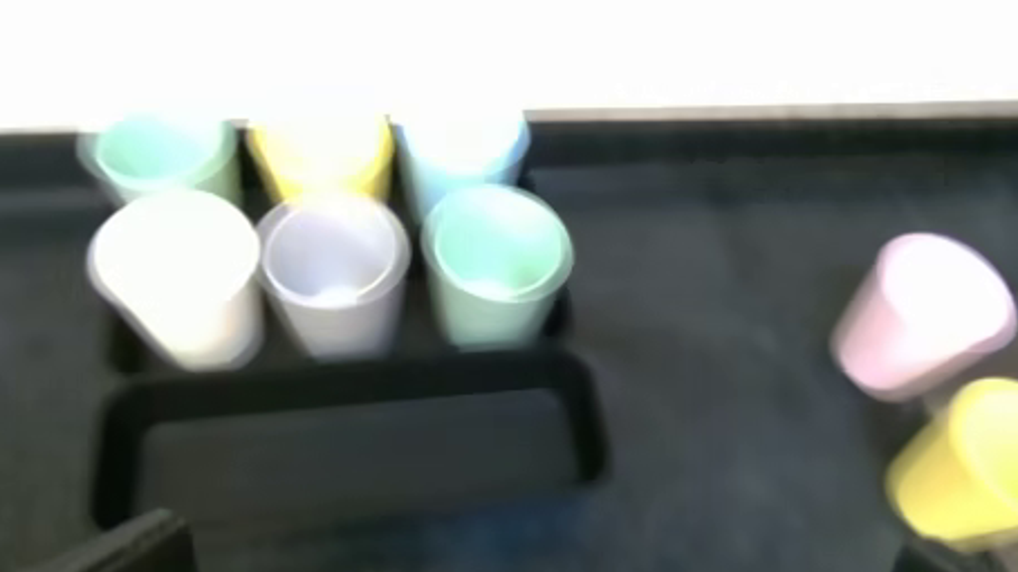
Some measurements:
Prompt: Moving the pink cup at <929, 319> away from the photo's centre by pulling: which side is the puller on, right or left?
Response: Right

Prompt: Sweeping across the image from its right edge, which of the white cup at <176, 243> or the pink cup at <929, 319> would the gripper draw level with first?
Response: The pink cup

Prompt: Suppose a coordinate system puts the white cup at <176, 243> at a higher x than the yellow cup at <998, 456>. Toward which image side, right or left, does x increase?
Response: Left

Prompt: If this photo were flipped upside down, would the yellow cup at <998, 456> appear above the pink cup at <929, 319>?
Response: Yes

